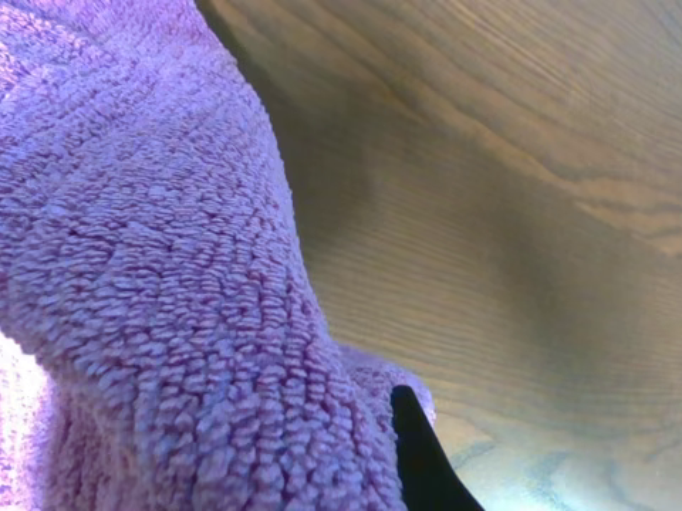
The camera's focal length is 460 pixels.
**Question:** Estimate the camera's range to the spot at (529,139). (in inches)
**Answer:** Roughly 12.4 in from the viewpoint.

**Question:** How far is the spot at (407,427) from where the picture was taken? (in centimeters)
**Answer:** It's 7.6 cm away.

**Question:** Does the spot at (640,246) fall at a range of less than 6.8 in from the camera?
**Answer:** no

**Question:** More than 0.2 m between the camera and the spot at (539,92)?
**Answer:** yes

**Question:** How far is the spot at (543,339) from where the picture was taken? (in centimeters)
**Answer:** Its depth is about 31.9 cm.

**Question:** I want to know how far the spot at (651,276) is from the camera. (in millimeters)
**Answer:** That's 372 mm.

